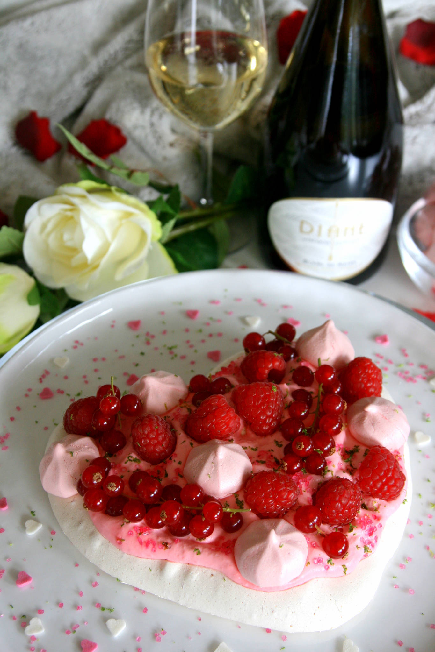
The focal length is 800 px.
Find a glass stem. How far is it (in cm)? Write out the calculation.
Pixel: (206, 167)
Edge pixels: (206, 131), (206, 205)
Apparent size = 205 - 131 = 74 px
Actual size: about 5.3 cm
Depth = focal length * actual size / apparent size = 800 * 5.3 / 74 = 57.3 cm
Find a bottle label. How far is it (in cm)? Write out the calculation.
Pixel: (329, 234)
Edge pixels: (270, 235), (387, 233)
Apparent size = sqrt((387 - 270)^2 + (235 - 233)^2) = 117 px
Actual size: about 7.5 cm
Depth = focal length * actual size / apparent size = 800 * 7.5 / 117 = 51.3 cm
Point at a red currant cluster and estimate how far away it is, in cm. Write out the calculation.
Pixel: (155, 502)
Edge pixels: (78, 481), (241, 525)
Apparent size = sqrt((241 - 78)^2 + (525 - 481)^2) = 169 px
Actual size: about 7.7 cm
Depth = focal length * actual size / apparent size = 800 * 7.7 / 169 = 36.4 cm
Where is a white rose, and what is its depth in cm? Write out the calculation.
Pixel: (93, 240)
Edge pixels: (25, 233), (165, 250)
Apparent size = sqrt((165 - 25)^2 + (250 - 233)^2) = 141 px
Actual size: about 8.3 cm
Depth = focal length * actual size / apparent size = 800 * 8.3 / 141 = 47.1 cm
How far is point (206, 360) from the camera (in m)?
0.45
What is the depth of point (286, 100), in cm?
52.1
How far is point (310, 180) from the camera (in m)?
0.51
